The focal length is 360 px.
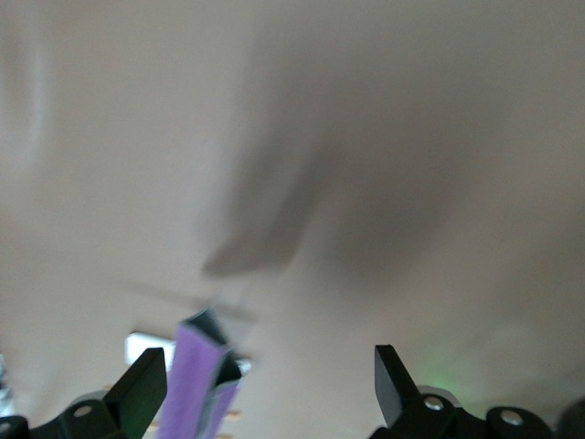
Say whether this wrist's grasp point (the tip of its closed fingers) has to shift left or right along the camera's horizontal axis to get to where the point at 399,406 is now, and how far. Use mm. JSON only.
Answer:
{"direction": "right", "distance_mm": 45}

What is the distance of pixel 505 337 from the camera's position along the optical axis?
0.59m

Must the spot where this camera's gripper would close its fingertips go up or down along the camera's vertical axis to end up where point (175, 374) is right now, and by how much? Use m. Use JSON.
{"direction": "down", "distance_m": 0.114}

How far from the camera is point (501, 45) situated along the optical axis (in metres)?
0.33

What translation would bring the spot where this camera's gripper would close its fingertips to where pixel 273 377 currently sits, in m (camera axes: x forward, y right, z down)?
(0.575, -0.033, 0.268)

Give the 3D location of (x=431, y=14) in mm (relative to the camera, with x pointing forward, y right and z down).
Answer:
(317, 124, -187)

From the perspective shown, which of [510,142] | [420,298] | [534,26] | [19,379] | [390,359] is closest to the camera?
[390,359]

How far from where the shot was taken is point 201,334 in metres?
0.38

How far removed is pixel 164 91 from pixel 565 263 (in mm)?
559

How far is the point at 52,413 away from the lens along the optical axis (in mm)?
967

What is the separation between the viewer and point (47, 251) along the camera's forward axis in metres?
0.56

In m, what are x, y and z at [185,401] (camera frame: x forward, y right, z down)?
(0.393, -0.122, 0.201)

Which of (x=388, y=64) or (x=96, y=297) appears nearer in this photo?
(x=388, y=64)

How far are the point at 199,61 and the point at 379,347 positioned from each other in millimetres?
331

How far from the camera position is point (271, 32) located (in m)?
0.34

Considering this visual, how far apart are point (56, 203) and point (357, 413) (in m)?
0.75

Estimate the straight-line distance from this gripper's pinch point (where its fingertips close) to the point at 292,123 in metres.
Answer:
0.28

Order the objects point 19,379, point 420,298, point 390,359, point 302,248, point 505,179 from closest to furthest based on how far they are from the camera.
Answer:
point 390,359 < point 505,179 < point 302,248 < point 420,298 < point 19,379

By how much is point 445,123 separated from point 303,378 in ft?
1.89

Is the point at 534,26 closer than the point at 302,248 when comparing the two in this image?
Yes

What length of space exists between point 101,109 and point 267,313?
391 millimetres

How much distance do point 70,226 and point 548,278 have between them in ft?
2.29

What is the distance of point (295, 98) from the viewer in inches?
14.73

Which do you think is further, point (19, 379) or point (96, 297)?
point (19, 379)

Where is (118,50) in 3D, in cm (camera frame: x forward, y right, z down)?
(35.7, -18.0, -17.3)

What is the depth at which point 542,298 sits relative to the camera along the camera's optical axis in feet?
1.73

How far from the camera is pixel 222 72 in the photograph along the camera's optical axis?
36.3cm
